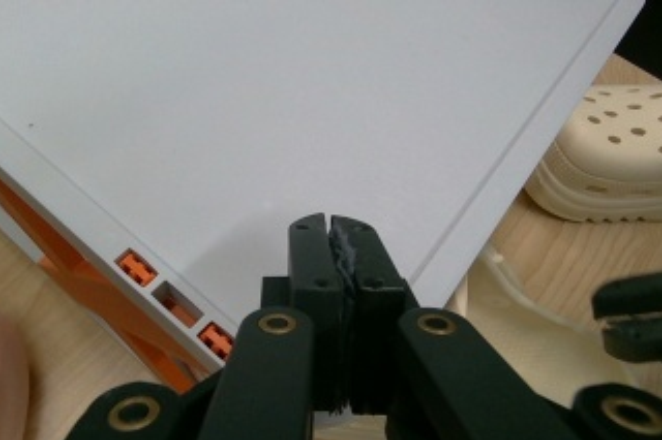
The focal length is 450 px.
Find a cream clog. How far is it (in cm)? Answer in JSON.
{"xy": [629, 168], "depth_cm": 30.7}
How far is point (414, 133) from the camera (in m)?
0.139
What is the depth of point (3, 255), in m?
0.277
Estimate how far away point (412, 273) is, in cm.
11.7
